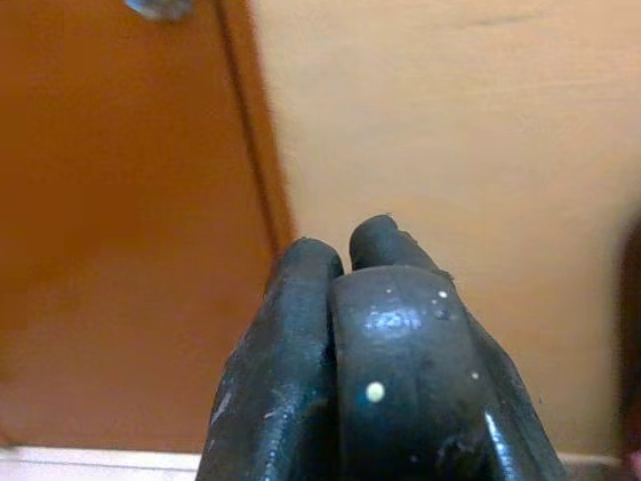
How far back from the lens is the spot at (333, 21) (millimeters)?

473 millimeters

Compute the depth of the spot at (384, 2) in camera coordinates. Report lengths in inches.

17.9 inches

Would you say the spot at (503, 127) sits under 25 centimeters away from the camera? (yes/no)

no

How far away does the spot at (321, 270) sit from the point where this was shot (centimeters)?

7.6 centimeters

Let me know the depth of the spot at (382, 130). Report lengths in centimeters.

52.8 centimeters

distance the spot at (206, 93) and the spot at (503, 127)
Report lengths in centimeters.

34.2 centimeters

